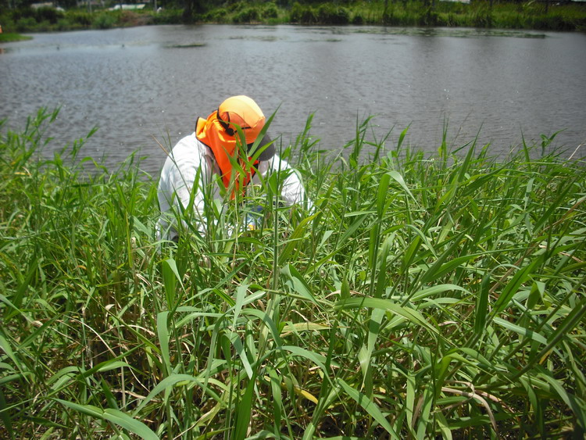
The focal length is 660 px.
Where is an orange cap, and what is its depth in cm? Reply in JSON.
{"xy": [228, 133], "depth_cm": 245.9}
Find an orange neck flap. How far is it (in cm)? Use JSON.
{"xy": [222, 150], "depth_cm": 247.0}
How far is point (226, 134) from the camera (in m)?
2.46
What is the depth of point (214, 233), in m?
1.91
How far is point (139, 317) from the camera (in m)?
1.94
